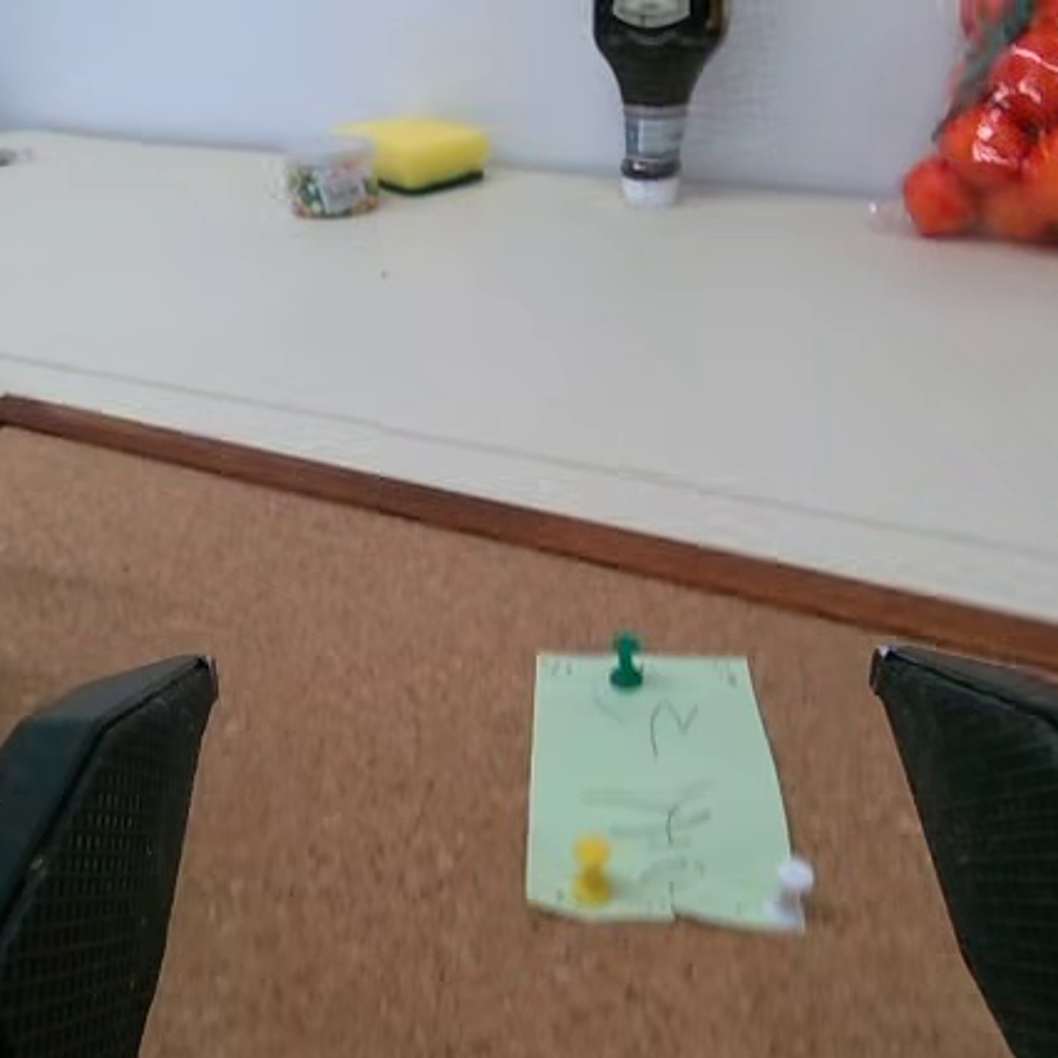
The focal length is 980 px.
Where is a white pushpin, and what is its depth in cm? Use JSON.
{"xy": [793, 875], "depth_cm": 18.1}
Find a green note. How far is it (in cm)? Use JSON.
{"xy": [654, 768], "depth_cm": 20.7}
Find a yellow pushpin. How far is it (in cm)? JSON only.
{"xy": [594, 892], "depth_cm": 18.3}
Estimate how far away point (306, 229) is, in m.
0.603
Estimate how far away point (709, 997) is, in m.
0.165
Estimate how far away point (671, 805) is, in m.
0.199
